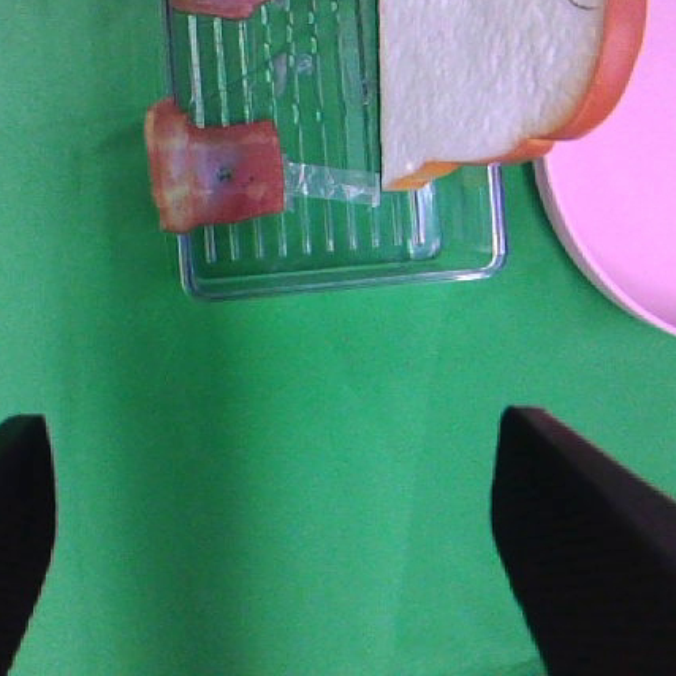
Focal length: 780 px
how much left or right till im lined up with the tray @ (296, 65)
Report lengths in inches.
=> 0.6 in right
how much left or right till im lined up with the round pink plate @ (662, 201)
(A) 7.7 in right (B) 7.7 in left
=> (A) 7.7 in right
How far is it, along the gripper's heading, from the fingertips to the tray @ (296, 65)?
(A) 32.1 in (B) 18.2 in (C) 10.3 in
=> (C) 10.3 in
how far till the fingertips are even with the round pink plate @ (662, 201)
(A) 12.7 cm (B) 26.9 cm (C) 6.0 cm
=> (B) 26.9 cm
